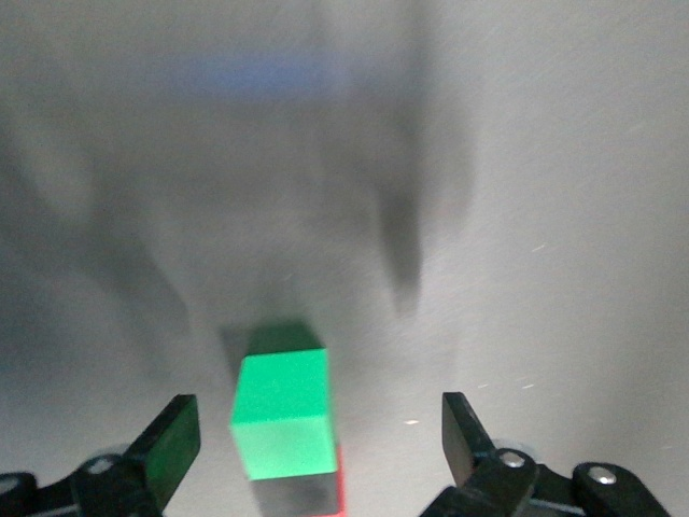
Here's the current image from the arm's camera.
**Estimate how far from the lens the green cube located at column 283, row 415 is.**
About 5 in.

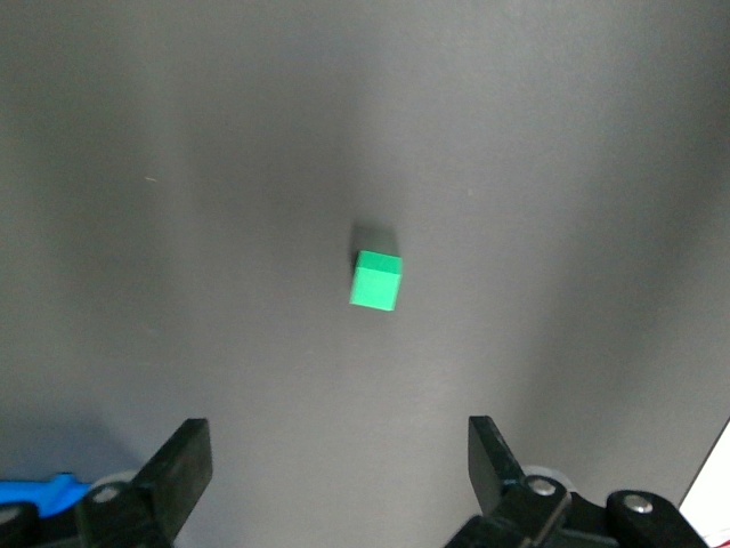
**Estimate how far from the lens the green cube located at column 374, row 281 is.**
About 14 in.

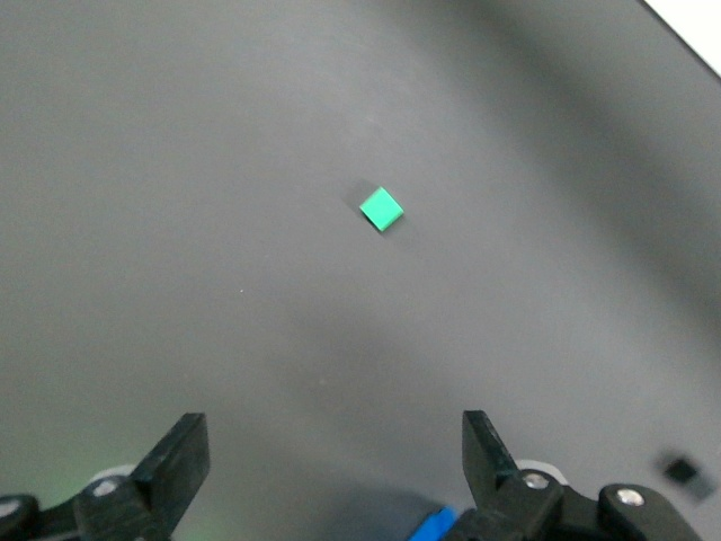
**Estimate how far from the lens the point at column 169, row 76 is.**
About 20 in.

